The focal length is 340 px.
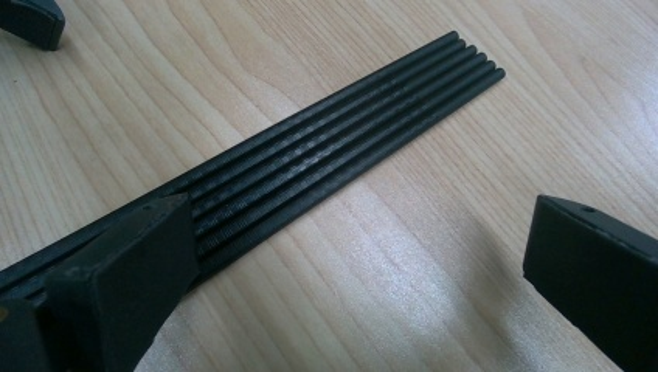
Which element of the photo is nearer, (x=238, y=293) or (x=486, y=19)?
(x=238, y=293)

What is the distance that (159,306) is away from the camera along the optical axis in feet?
0.226

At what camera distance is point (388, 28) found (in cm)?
13.7

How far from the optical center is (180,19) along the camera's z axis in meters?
0.136

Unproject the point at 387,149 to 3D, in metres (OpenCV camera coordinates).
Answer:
(0.020, -0.012, 0.113)

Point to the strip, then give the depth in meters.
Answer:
[326, 146], 0.113 meters

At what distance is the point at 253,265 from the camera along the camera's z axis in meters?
0.101

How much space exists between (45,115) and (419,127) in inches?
5.16

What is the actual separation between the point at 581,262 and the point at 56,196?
5.71 inches

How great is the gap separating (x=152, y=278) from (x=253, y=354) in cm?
4.0

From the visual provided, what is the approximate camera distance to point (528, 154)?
0.117 meters

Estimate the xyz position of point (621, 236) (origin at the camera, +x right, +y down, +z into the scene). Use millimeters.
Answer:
(55, 9, 63)

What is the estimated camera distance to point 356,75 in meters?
0.127

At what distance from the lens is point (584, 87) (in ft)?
0.422

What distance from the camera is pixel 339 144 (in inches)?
4.40

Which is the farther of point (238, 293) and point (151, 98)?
point (151, 98)

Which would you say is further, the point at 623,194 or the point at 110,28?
the point at 110,28

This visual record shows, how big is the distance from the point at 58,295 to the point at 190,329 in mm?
48
